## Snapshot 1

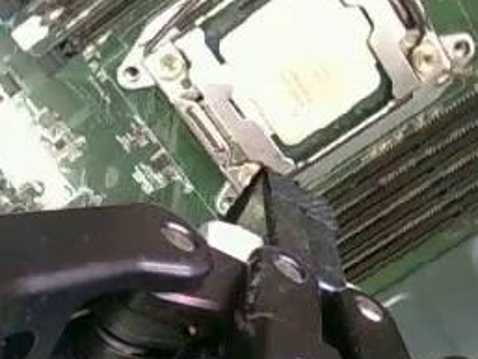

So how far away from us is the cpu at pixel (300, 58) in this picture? 24.4 centimeters
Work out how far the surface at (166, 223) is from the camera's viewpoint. 11.9 centimeters
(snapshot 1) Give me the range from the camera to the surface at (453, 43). 25.3 centimeters
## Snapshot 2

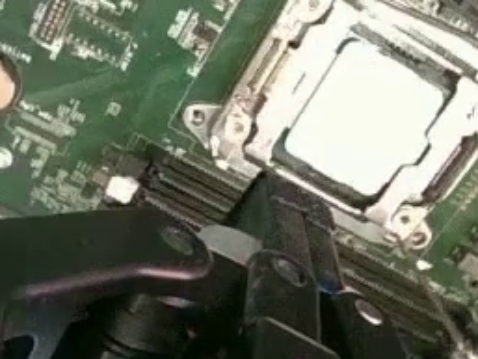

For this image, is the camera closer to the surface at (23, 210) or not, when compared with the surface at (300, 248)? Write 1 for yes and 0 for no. 0
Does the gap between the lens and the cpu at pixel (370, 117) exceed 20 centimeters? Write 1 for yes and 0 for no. 1
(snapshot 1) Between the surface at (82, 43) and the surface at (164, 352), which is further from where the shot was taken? the surface at (82, 43)
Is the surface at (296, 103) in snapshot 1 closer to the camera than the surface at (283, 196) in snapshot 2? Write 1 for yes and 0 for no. 0
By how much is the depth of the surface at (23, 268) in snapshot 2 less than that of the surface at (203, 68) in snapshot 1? 15.4 centimeters
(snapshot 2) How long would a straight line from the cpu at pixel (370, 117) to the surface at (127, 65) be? 8.3 centimeters
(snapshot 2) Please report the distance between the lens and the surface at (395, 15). 24.3 centimeters
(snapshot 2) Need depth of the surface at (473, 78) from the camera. 25.1 centimeters
